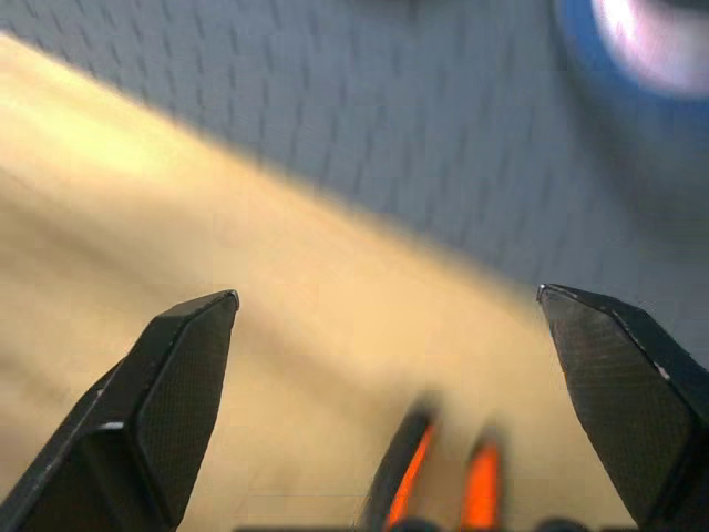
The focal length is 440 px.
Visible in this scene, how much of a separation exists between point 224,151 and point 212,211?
54 mm

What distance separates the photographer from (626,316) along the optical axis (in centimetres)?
7.8

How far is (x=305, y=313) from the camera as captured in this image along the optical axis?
23.0cm

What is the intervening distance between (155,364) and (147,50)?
0.877 ft

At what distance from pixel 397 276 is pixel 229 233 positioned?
0.100 meters

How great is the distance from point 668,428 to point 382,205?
214mm

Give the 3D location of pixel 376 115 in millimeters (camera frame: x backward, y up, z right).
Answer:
(-236, 81, 15)

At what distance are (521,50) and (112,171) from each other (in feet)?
0.763

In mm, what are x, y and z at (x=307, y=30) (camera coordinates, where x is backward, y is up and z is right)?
(-223, 121, -21)

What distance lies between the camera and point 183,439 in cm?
7.3

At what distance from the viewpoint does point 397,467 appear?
17.6cm

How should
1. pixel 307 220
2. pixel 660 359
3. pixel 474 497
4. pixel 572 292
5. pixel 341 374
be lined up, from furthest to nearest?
pixel 307 220
pixel 341 374
pixel 474 497
pixel 572 292
pixel 660 359

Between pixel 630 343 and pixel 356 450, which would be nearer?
pixel 630 343

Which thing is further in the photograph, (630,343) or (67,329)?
(67,329)

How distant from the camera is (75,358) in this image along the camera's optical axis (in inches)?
7.54

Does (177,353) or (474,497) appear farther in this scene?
(474,497)

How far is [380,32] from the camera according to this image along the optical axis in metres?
0.209

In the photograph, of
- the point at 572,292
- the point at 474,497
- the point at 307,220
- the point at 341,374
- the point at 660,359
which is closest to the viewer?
the point at 660,359

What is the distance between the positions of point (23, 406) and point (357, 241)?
181 mm

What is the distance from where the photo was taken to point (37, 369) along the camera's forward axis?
186 millimetres

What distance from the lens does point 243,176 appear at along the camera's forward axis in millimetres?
280

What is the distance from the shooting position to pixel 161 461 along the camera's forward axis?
6.6 centimetres

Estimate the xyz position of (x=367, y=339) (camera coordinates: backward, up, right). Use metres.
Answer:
(-0.229, -0.039, 0.010)
